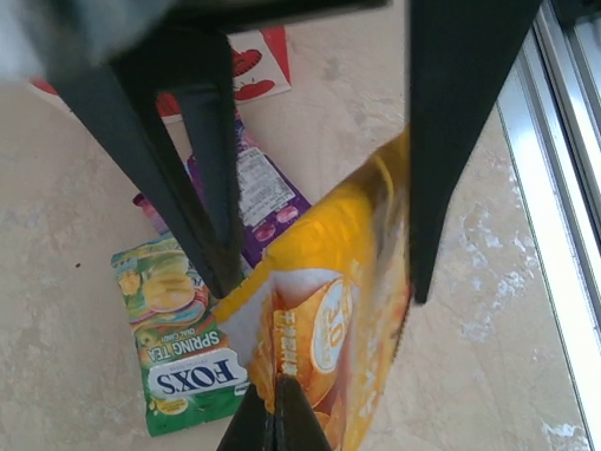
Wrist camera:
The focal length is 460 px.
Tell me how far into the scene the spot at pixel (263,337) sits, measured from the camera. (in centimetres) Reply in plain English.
In camera coordinates, the spot at pixel (263,337) has a depth of 9.0 centimetres.

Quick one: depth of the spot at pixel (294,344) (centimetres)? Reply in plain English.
The spot at pixel (294,344) is at a depth of 8.9 centimetres.

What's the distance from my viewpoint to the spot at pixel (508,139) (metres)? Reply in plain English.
Looking through the camera, the spot at pixel (508,139) is about 0.367 metres away.

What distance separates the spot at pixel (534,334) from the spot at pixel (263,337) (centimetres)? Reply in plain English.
The segment joining the spot at pixel (534,334) and the spot at pixel (263,337) has a length of 30.1 centimetres.

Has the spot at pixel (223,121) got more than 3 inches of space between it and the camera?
Yes.

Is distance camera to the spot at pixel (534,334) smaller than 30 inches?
Yes.

